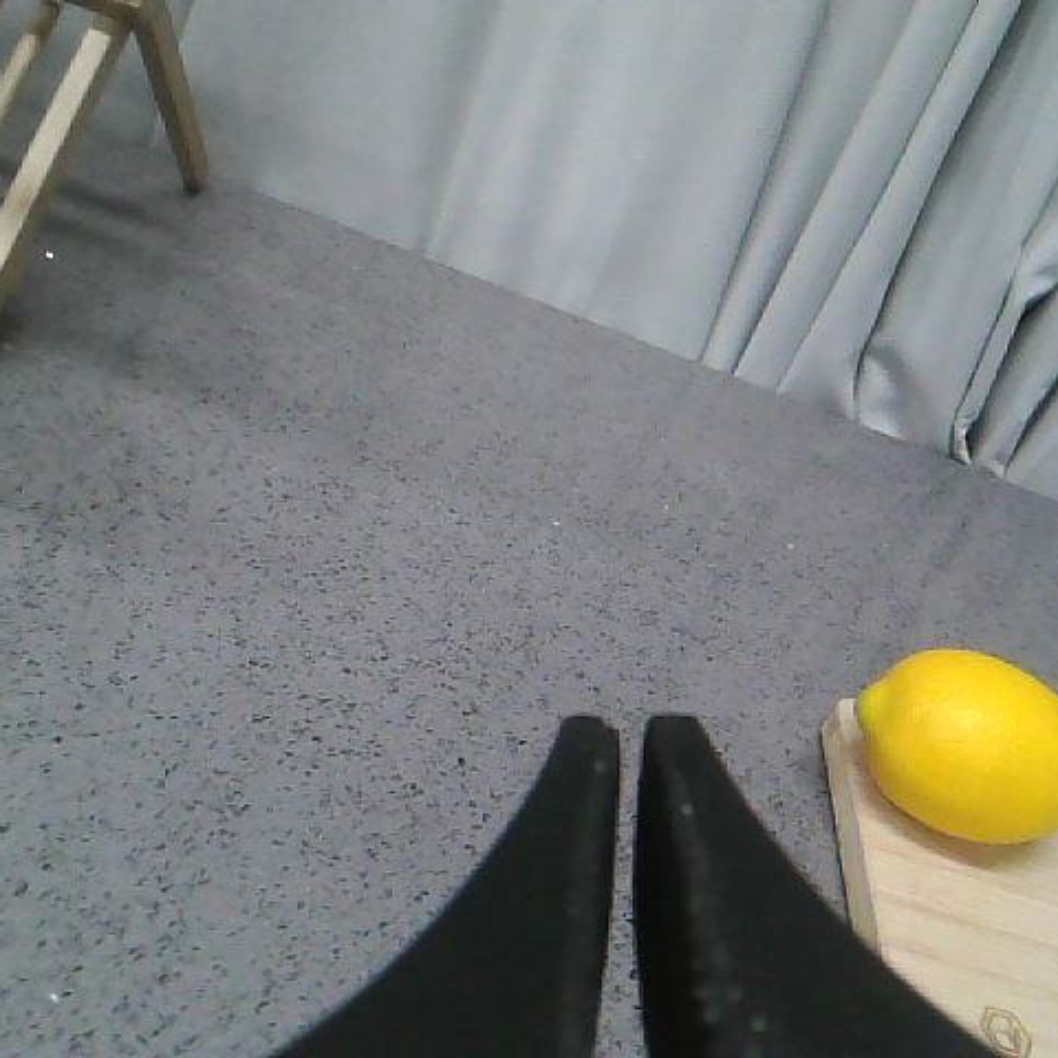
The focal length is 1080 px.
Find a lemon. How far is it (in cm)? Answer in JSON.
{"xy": [979, 746], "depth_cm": 37.0}
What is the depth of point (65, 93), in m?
0.456
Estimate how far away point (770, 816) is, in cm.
40.2
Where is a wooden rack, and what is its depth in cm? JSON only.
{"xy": [18, 203], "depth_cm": 43.7}
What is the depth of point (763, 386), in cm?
75.1
